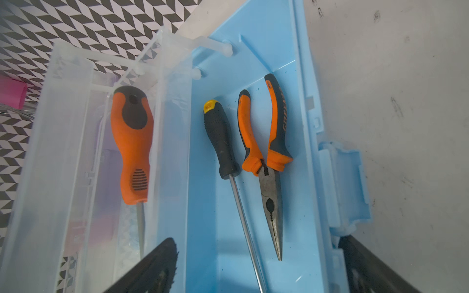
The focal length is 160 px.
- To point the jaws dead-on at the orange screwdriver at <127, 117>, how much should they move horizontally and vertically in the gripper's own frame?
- left 10.6 cm, up 4.6 cm
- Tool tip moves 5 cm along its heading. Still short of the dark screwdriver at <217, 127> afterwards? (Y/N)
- Y
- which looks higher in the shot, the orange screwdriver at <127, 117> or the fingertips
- the orange screwdriver at <127, 117>
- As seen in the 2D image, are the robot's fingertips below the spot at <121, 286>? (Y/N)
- N
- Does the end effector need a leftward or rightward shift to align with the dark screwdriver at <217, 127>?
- left
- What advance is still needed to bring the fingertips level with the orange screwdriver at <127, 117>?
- 8.2 cm
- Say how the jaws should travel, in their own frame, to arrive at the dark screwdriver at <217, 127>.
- left 3.1 cm, up 2.2 cm, forward 12.3 cm
